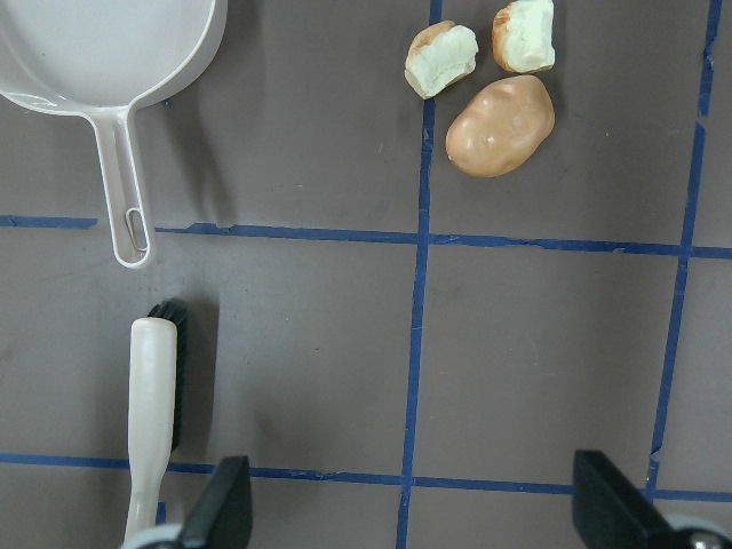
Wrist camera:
By my estimate, the surface at (17, 435) is 529 mm from the camera.
Relative to the camera, the surface at (46, 320) sits at a depth of 510 mm.
The camera is separated from the surface at (645, 308) by 488 mm.
From where the picture was taken, the surface at (307, 331) is about 502 mm away.
The z-distance from the camera to the surface at (230, 285) is 498 mm.
The z-distance from the camera to the surface at (482, 307) is 493 mm.
From the viewpoint of this photo, the surface at (84, 421) is 524 mm away.
